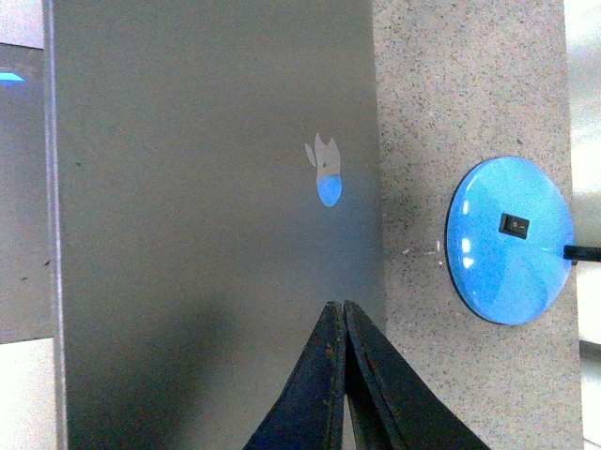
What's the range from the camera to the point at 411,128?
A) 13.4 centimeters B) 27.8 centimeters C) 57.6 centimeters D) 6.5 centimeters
B
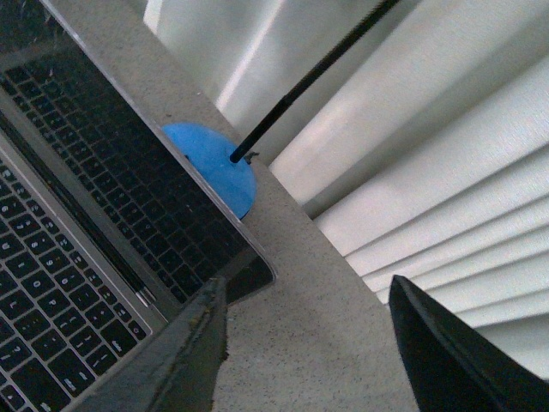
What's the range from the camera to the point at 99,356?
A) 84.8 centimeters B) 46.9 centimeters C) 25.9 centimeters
C
